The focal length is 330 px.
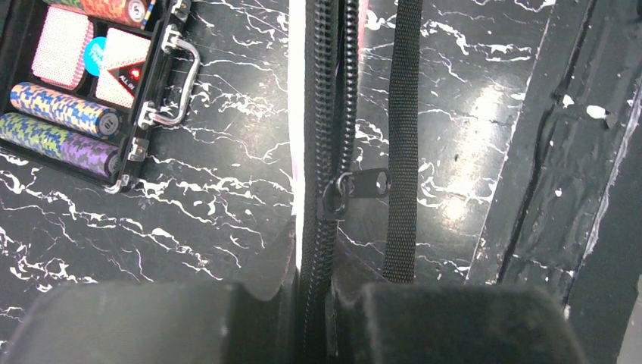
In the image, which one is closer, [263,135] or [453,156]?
[453,156]

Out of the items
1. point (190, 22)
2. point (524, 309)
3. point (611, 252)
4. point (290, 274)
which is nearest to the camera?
point (524, 309)

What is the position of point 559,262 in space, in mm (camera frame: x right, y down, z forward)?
(255, 79, 338)

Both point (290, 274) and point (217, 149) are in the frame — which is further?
point (217, 149)

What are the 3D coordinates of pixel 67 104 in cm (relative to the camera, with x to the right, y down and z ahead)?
(-30.3, -9.9, 39.7)

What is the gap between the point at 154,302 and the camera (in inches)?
1.27

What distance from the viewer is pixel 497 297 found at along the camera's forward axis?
0.107ft

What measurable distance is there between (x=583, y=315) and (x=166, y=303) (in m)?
0.431

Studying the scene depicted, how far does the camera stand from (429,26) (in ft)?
1.200

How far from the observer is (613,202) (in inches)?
12.86

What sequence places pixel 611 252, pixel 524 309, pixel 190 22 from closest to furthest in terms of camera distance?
pixel 524 309
pixel 611 252
pixel 190 22

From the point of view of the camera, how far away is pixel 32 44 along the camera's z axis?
1.407ft

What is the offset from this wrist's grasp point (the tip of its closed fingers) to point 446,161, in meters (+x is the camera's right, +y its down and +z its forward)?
(0.146, -0.044, 0.209)

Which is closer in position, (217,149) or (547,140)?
(547,140)

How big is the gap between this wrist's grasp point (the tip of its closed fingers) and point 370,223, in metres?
0.233

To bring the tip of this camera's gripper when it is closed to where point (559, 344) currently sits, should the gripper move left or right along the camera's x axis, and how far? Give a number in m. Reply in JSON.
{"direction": "right", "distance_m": 0.025}

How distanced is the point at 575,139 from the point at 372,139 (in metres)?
0.209

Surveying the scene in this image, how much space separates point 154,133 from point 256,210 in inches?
6.76

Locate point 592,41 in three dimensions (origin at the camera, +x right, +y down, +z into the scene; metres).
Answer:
(0.289, -0.150, 0.337)

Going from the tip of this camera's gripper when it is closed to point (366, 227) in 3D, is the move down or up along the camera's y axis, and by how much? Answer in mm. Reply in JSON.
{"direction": "down", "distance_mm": 30}

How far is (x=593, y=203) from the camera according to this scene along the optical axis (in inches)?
13.11

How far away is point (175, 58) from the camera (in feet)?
1.377

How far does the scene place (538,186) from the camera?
345mm

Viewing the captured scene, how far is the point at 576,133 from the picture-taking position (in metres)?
0.338

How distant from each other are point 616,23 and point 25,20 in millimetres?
695

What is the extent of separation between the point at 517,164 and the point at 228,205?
33.1 cm

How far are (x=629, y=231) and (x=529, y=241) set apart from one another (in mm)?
89
